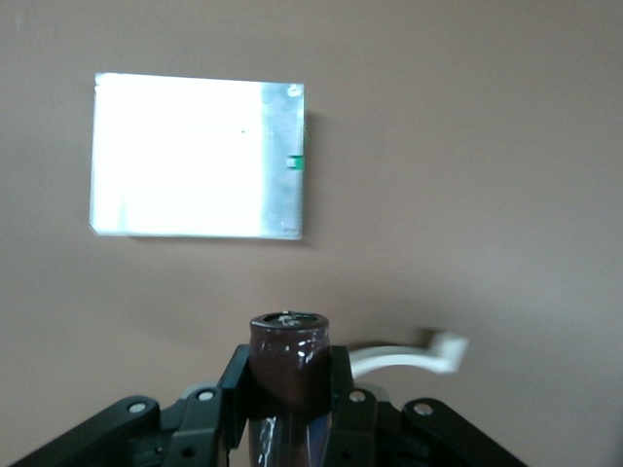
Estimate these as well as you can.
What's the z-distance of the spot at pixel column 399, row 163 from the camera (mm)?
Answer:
approx. 281 millimeters
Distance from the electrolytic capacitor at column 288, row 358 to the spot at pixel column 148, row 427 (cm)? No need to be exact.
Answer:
approx. 5 centimeters
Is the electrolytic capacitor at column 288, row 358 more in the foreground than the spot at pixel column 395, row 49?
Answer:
yes
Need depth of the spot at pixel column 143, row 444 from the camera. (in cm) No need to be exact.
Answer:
approx. 10 centimeters
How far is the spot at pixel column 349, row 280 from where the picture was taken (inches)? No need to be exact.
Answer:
approx. 11 inches
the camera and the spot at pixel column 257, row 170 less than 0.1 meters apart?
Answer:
no
